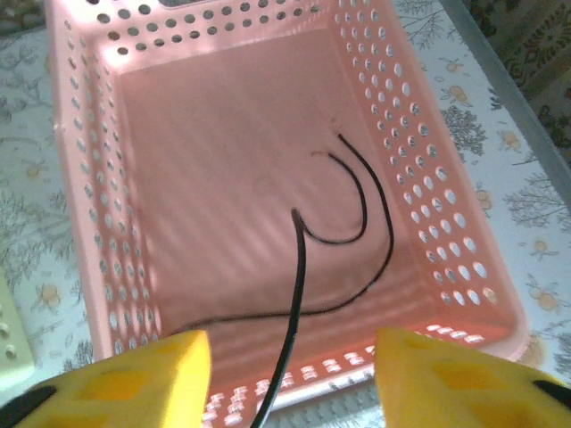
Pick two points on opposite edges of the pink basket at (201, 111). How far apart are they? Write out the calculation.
Actual span ≈ 21.1 cm
Opposite edges: (72, 216), (455, 149)
Span in pixels = √((455 − 72)² + (216 − 149)²) = 389 px
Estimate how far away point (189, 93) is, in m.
0.289
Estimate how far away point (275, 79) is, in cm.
29.5
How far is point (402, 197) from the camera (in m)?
0.255
